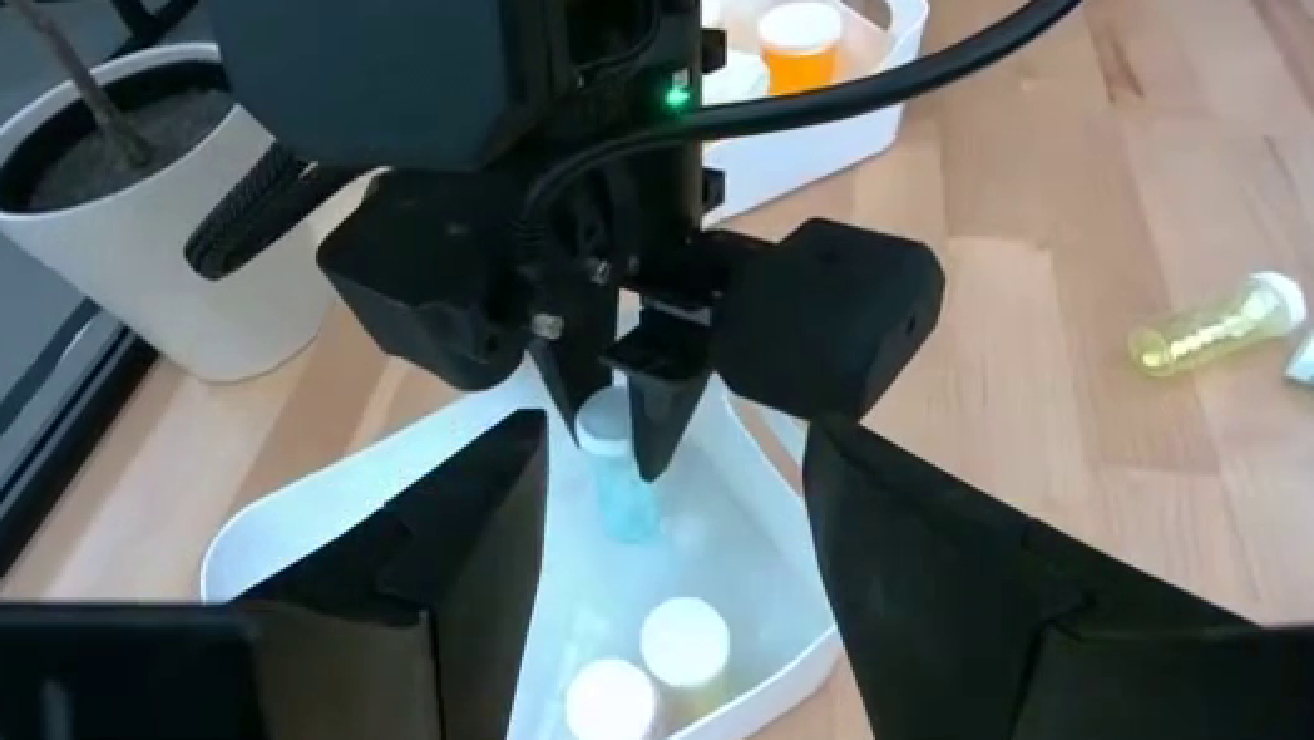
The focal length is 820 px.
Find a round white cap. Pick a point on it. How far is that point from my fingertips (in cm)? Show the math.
Where the fingertips would meet: at (682, 456), depth ~ 11.0 cm
Round white cap: at (608, 693), depth ~ 24.0 cm
Forward = object depth - fingertip depth = 24.0 - 11.0 = 13.0 cm
Right of the fingertips ~ -1.0 cm
Down from the fingertips ~ 9.3 cm
Straight-line distance = sqrt(forward**2 + right**2 + down**2) = sqrt(13.0**2 + (-1.0)**2 + 9.3**2) = 16.0 cm
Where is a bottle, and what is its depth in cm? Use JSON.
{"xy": [1197, 334], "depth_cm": 34.4}
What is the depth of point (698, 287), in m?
0.22
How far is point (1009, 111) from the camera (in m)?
0.48
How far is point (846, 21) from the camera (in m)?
0.49
